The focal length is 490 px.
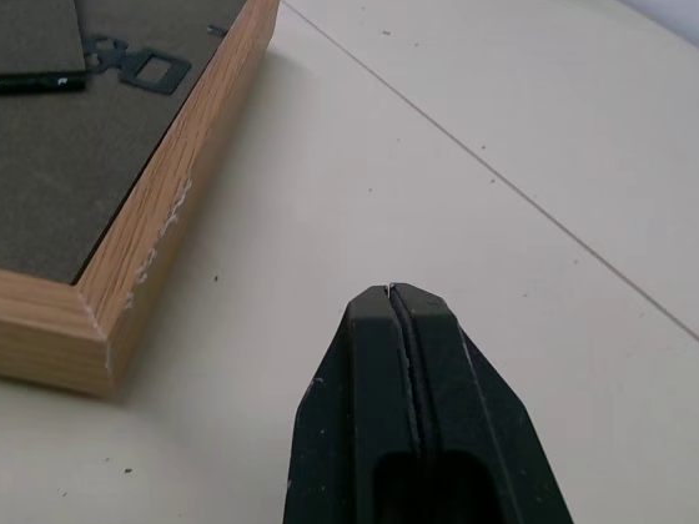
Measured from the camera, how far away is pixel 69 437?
0.315 ft

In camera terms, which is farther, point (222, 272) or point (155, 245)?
point (222, 272)

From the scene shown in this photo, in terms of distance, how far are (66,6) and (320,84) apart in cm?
9.5

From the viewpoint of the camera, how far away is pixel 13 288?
0.289ft

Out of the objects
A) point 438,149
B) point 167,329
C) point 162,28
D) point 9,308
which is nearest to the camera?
point 9,308

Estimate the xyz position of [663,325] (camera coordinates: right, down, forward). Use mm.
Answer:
(110, 22, 173)

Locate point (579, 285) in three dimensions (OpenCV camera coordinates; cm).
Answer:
(8.1, 0.8, 17.4)

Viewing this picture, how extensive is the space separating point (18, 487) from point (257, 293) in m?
0.065

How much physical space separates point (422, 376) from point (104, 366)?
0.062 metres

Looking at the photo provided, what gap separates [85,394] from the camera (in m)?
0.102

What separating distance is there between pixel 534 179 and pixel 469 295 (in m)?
0.081

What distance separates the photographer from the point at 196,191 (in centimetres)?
13.6

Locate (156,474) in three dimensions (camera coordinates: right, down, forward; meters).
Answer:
(-0.038, 0.042, 0.097)

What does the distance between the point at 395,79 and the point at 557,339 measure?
13.9cm

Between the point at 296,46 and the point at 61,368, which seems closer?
the point at 61,368

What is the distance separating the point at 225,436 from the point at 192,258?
0.164ft

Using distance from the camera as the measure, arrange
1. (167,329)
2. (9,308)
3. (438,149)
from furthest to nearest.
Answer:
(438,149) > (167,329) > (9,308)

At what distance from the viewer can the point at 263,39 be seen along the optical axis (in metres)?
0.186

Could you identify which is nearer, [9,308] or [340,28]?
[9,308]

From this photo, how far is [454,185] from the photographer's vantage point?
0.621 feet

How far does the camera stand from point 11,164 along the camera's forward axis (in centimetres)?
10.8

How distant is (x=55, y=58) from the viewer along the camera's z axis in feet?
0.433

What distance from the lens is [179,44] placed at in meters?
0.157
